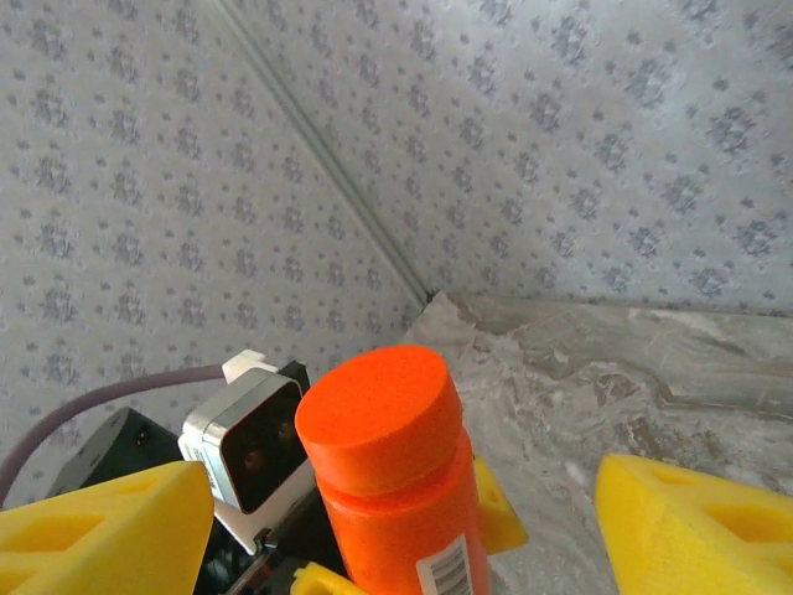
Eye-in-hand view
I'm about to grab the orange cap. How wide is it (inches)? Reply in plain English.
About 1.8 inches.
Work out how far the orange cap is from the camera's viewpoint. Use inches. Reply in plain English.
Its depth is about 5.6 inches.
